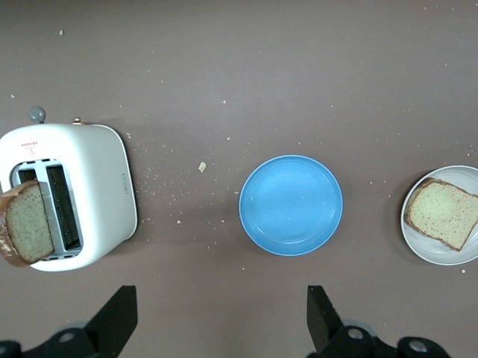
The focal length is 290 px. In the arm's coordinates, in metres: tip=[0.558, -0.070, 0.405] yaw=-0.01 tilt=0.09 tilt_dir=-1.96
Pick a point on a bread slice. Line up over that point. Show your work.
Bread slice: pixel (25, 238)
Where the gripper would land: (243, 177)
Error right in the image ≈ -0.285 m
Error up in the image ≈ -0.043 m
Image right, in the arm's axes = (cos(yaw), sin(yaw)) = (cos(-0.01), sin(-0.01)) = (1.000, -0.010)
Image up, in the arm's axes = (-sin(yaw), cos(yaw)) = (0.010, 1.000)
Move = error right * image right + error up * image up = -0.285 * (1.000, -0.010) + (-0.043) * (0.010, 1.000) = (-0.285, -0.040) m
Goal = tip + move = (0.558, -0.070) + (-0.285, -0.040) = (0.273, -0.110) m
Distance to move = sqrt((-0.285)^2 + (-0.040)^2) = 0.288 m
Lined up to begin with (within 0.02 m)? 0.288 >= 0.02, so no
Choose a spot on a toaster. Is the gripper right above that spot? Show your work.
Toaster: pixel (77, 159)
Where the gripper would land: (243, 177)
Error right in the image ≈ -0.233 m
Error up in the image ≈ 0.056 m
Image right, in the arm's axes = (cos(yaw), sin(yaw)) = (cos(-0.01), sin(-0.01)) = (1.000, -0.010)
Image up, in the arm's axes = (-sin(yaw), cos(yaw)) = (0.010, 1.000)
Move = error right * image right + error up * image up = -0.233 * (1.000, -0.010) + 0.056 * (0.010, 1.000) = (-0.232, 0.058) m
Goal = tip + move = (0.558, -0.070) + (-0.232, 0.058) = (0.326, -0.012) m
Distance to move = sqrt((-0.232)^2 + 0.058^2) = 0.239 m
Lined up (within 0.02 m)? 0.239 >= 0.02, so no
